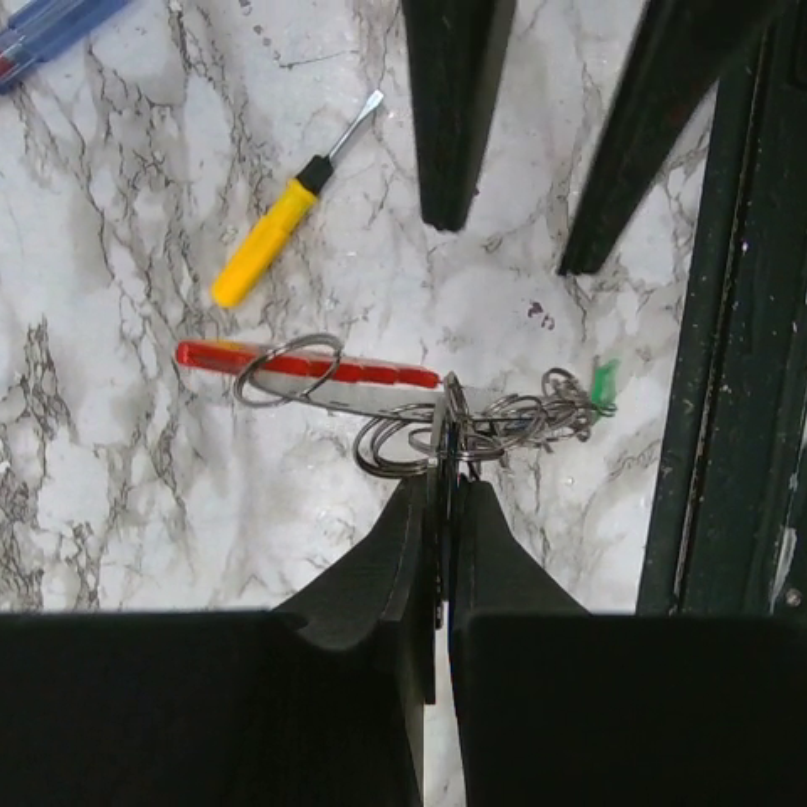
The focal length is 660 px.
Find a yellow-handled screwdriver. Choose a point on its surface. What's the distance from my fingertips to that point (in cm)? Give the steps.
Where the fingertips would meet: at (449, 495), depth ≈ 14.9 cm
Yellow-handled screwdriver: at (269, 234), depth ≈ 36.6 cm
Forward = object depth - fingertip depth = 36.6 - 14.9 = 21.7 cm
Right of the fingertips ≈ -11.0 cm
Down from the fingertips ≈ -11.7 cm
Distance = √(forward² + right² + down²) = √(21.7² + (-11.0)² + (-11.7)²) = 27.0 cm
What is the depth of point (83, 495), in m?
0.395
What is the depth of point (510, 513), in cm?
42.2
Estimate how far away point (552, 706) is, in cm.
3.1
